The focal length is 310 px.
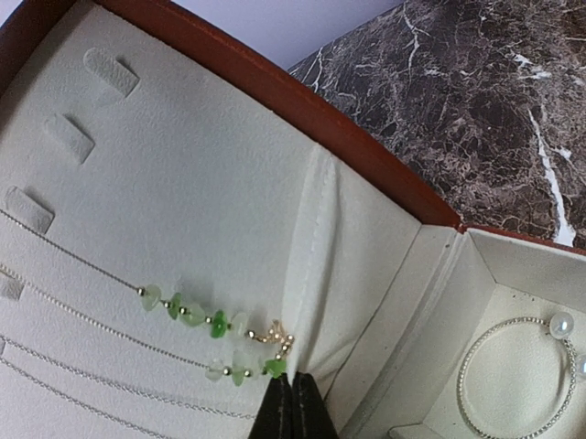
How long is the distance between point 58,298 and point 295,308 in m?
0.082

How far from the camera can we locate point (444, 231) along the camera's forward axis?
10.7cm

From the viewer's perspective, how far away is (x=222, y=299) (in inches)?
3.98

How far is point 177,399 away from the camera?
10.0cm

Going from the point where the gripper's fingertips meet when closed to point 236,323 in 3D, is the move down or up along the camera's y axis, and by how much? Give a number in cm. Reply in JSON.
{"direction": "up", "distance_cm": 1.9}

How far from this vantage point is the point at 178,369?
99 millimetres

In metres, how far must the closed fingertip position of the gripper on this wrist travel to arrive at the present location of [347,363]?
0.024

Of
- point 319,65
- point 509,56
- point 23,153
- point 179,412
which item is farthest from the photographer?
point 319,65

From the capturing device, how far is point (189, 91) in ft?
0.305

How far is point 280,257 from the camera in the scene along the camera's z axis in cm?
10.1

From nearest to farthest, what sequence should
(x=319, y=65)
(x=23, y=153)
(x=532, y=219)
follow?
(x=23, y=153)
(x=532, y=219)
(x=319, y=65)

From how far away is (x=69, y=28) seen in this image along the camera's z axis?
0.075 meters

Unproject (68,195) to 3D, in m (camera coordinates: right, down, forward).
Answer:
(-0.069, -0.008, 0.083)

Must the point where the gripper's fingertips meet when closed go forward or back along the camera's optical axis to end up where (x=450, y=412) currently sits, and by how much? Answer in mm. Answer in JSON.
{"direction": "forward", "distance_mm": 25}

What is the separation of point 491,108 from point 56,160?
0.834ft

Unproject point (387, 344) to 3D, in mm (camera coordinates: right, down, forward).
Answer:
(36, 44, 102)

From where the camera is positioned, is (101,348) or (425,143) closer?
(101,348)

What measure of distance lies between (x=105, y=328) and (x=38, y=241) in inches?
1.47

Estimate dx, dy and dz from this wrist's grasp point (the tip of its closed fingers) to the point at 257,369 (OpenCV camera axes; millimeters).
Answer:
(-12, -1, 11)

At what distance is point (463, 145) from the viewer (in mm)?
191

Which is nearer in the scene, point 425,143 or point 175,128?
point 175,128

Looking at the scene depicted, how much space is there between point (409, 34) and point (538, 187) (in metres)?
0.274

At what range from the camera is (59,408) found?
3.43 inches

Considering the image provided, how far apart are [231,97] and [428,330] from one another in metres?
0.108

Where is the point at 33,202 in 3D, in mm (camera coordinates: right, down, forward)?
(-81, -6, 78)

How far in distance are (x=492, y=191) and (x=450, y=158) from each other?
0.146 ft

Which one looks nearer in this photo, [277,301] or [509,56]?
[277,301]
